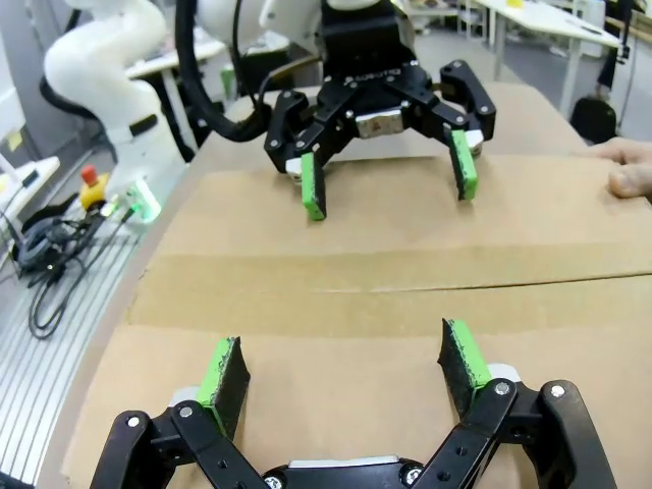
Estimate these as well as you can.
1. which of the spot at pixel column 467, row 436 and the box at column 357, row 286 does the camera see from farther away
the box at column 357, row 286
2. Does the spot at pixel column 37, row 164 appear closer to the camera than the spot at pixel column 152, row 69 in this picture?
yes
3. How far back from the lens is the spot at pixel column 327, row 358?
5.6 inches
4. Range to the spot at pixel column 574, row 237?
6.6 inches
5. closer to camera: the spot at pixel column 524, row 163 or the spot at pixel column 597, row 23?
the spot at pixel column 524, row 163
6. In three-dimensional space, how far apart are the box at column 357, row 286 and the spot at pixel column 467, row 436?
3.8 inches
